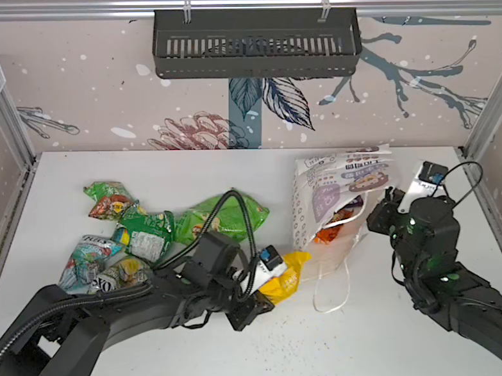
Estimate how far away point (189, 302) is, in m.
0.666
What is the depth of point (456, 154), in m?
1.239
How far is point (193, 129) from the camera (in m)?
1.213
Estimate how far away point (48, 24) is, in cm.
100.3
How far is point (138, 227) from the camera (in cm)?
101.9
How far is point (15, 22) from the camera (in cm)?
100.1
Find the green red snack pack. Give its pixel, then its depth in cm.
(111, 199), 105.6 cm
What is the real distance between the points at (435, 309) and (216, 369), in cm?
42.2
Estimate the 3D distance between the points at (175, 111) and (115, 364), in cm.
61.7
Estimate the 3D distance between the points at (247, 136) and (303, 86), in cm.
20.3
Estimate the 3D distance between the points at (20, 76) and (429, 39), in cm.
92.5
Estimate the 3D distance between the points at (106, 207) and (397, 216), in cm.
62.5
